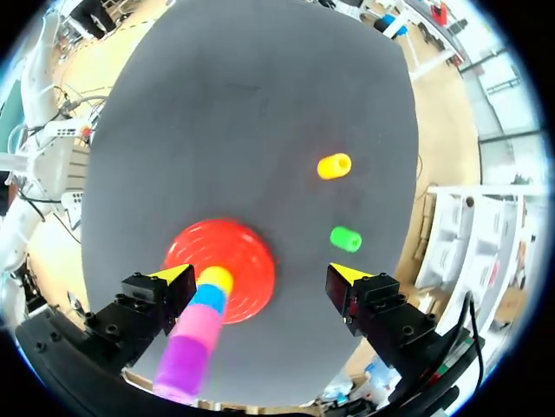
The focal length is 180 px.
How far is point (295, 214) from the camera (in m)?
0.267
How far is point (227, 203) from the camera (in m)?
0.260
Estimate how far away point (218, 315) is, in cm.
15.5
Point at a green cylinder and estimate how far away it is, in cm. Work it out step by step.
Pixel: (346, 238)
Edges: (341, 250), (349, 229)
Apparent span = √((349 − 341)² + (250 − 229)²) = 22 px
Real span ≈ 3.1 cm
Distance from the camera = focal length × real span / apparent span = 180 × 3.1 / 22 = 25.4 cm
